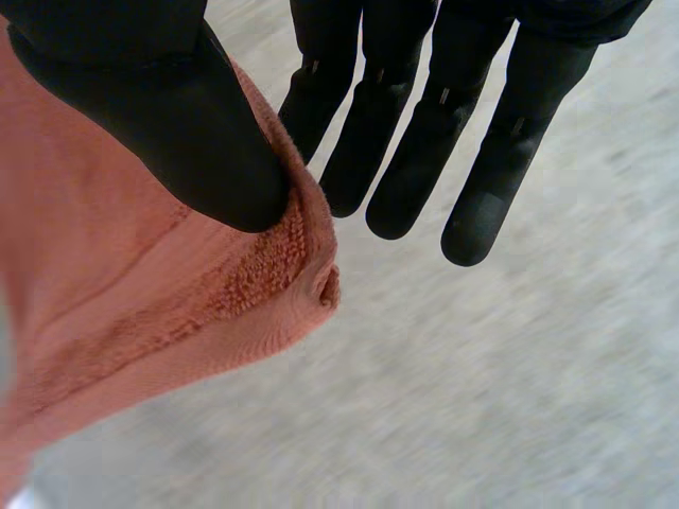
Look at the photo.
the surface at x=176, y=486 to the surface at x=349, y=431 straight line: 8.2 inches
measured depth of the surface at x=221, y=428: 18.9 inches
lens-to-surface at x=176, y=486 distance: 18.7 inches
depth reading for the surface at x=579, y=344: 19.9 inches
estimated depth of the surface at x=599, y=432: 20.2 inches
distance camera to the surface at x=362, y=348: 19.2 inches
